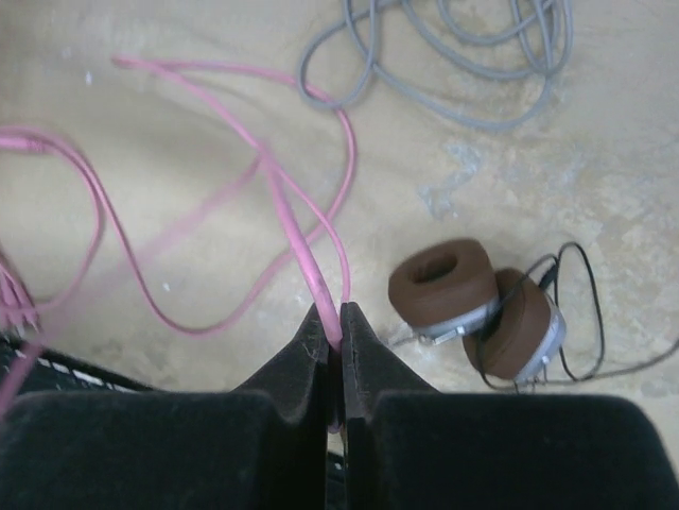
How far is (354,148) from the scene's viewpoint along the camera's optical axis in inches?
13.48

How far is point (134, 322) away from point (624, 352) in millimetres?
416

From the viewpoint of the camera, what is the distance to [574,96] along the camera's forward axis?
328 millimetres

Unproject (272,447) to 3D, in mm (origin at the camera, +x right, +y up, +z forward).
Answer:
(-6, -16, 38)

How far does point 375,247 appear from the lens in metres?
0.364

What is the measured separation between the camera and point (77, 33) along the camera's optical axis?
1.067 feet

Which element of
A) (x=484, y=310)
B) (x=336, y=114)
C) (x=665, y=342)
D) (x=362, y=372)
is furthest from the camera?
(x=665, y=342)

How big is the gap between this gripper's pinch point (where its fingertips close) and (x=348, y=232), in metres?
0.215

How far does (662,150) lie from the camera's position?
337 millimetres

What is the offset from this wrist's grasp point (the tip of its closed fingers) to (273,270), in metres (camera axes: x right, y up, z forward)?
(-0.052, 0.005, 0.223)

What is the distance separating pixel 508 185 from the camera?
347 millimetres

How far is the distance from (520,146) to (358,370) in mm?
300

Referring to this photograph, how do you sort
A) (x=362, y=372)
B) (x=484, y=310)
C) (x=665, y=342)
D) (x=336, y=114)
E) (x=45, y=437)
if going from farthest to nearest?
1. (x=665, y=342)
2. (x=336, y=114)
3. (x=484, y=310)
4. (x=362, y=372)
5. (x=45, y=437)

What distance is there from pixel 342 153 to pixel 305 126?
3.3cm

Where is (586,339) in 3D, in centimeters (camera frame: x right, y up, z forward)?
(20.7, -7.1, 38.2)

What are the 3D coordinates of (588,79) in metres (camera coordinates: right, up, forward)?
(0.176, 0.124, 0.324)

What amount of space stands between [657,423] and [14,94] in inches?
23.29

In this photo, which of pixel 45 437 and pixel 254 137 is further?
pixel 254 137

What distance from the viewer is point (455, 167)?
0.345m

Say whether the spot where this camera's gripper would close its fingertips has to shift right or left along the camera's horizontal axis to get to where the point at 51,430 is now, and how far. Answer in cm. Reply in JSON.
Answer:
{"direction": "left", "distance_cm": 1.9}

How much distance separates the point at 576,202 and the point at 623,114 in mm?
69

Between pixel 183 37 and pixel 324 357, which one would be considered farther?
pixel 183 37

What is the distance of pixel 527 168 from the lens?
1.126 feet

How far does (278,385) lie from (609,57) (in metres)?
0.350

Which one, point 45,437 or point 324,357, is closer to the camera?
point 45,437

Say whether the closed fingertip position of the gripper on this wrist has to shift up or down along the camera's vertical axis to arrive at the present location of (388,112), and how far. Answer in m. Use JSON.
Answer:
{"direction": "up", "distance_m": 0.121}

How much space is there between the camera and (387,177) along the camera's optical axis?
0.348 meters
